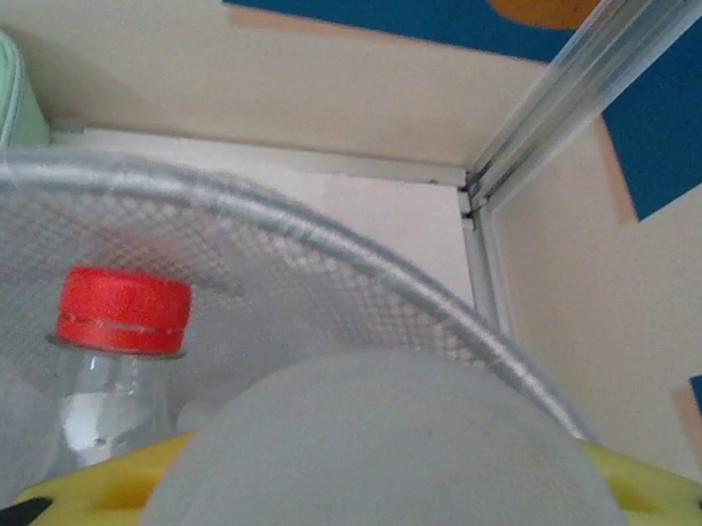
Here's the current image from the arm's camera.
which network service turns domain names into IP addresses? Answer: DNS
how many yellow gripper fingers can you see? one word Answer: Two
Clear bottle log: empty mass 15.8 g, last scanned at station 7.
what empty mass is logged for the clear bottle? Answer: 15.8 g
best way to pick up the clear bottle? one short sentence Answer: Grip it lightly around the neck so the body doesn't get crushed.
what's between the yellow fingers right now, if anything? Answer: a rounded, whitish object
Between the spot @ column 382, row 449 and the point at column 358, row 226, which is at greater depth? Answer: The point at column 358, row 226.
